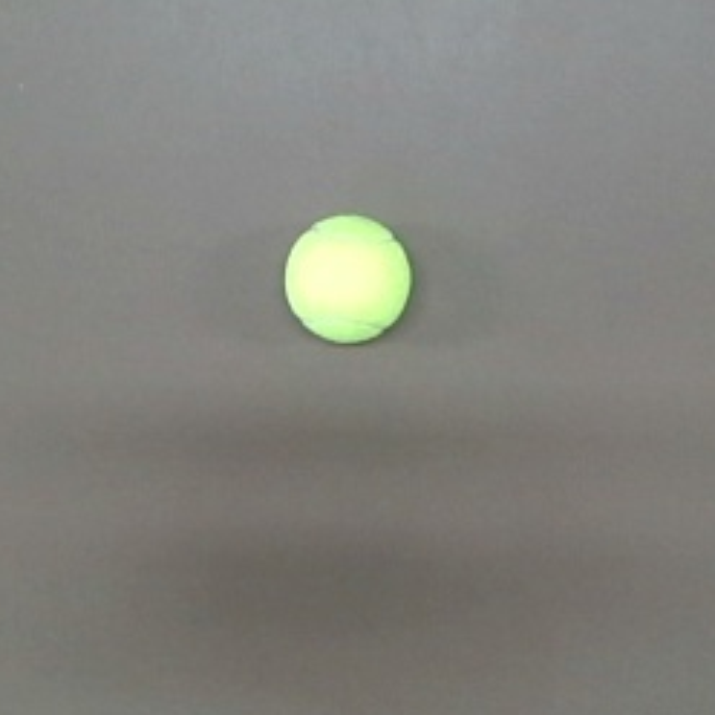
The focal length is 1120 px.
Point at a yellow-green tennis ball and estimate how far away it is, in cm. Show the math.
Location: (344, 272)
Endpoints: (286, 279), (410, 279)
Size in the image = 410 − 286 = 124 px
Actual size ≈ 6.4 cm
Depth = focal length × actual size ÷ size in the image = 1120 × 6.4 ÷ 124 = 57.8 cm
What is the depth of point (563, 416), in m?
0.63
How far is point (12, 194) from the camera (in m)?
0.61
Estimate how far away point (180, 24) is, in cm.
59.7
